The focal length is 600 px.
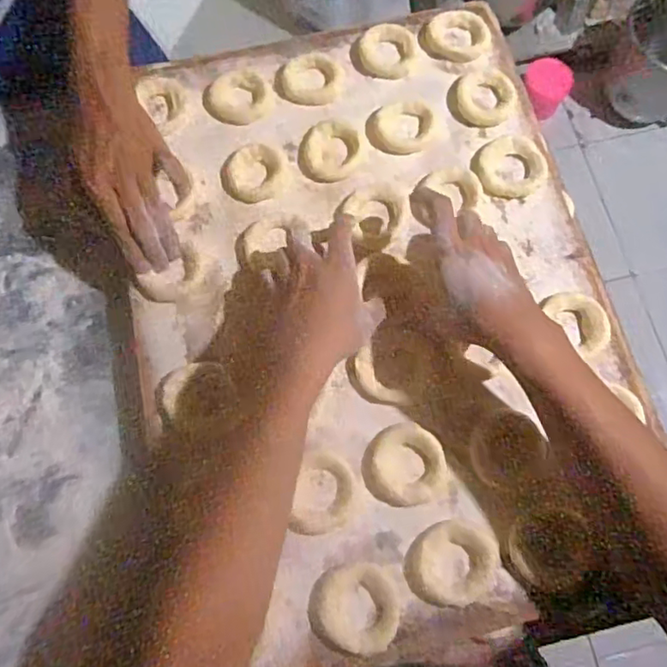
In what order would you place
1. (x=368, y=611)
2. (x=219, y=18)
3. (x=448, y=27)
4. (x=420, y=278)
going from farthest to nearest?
(x=219, y=18), (x=448, y=27), (x=420, y=278), (x=368, y=611)

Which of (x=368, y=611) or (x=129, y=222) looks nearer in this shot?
(x=368, y=611)

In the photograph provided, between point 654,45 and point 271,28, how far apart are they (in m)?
1.12

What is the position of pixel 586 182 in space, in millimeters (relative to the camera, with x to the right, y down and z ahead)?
(782, -469, 1776)

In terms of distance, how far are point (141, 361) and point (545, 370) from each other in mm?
340

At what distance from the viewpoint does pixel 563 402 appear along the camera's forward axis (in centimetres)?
42.0

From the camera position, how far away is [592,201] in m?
1.82

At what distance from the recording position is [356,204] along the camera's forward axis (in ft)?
1.84

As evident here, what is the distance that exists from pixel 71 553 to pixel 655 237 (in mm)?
1782

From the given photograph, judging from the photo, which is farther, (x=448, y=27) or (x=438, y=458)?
(x=448, y=27)

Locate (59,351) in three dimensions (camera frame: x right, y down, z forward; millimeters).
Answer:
(-259, 14, 577)

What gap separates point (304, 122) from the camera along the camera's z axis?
58.2 centimetres

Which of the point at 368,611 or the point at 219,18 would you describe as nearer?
the point at 368,611

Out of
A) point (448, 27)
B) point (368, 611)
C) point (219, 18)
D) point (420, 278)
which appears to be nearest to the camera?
point (368, 611)

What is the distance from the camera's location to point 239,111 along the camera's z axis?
0.59 m

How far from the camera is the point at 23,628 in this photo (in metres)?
0.51

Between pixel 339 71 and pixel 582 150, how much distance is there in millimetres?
1331

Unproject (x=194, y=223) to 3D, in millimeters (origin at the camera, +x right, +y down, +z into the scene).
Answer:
(-131, -106, 561)

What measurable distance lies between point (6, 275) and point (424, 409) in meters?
0.43

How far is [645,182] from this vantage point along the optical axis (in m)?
1.74

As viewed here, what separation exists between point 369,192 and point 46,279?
332mm

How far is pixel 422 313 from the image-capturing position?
1.715 ft

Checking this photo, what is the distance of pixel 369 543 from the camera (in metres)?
0.48
